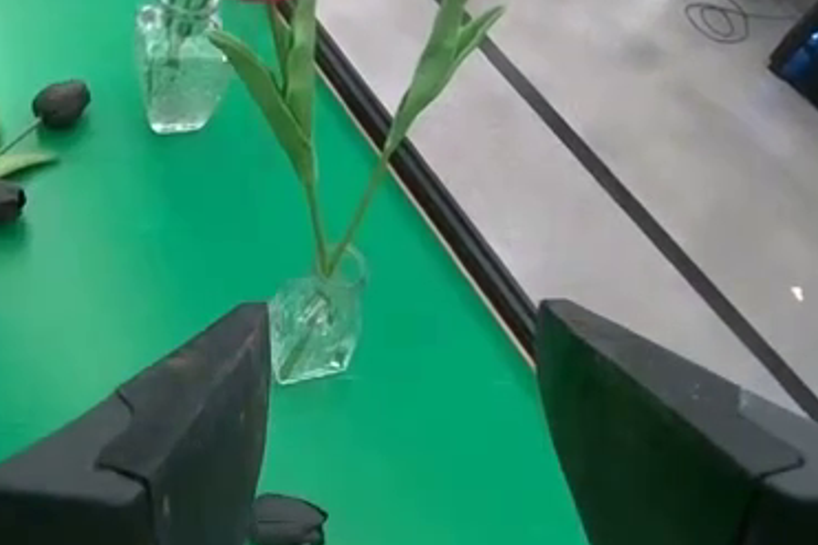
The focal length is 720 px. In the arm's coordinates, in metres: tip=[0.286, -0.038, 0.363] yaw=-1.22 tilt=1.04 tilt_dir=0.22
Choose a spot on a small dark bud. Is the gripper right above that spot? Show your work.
Small dark bud: at (285, 524)
Spot straight below the gripper: below the picture
Gap right in the picture: about 0.027 m
Gap up in the picture: about 0.062 m
Picture right, in the arm's axes = (cos(yaw), sin(yaw)) = (cos(-1.22), sin(-1.22)) = (0.344, -0.939)
Picture up, in the arm's axes = (-sin(yaw), cos(yaw)) = (0.939, 0.344)
Move = gap right * picture right + gap up * picture up = 0.027 * (0.344, -0.939) + 0.062 * (0.939, 0.344) = (0.068, -0.004) m
New position = tip + move = (0.286, -0.038) + (0.068, -0.004) = (0.354, -0.042) m
Distance to move = sqrt(0.068^2 + (-0.004)^2) = 0.068 m
Lined up (within 0.02 m)? 0.068 >= 0.02, so no
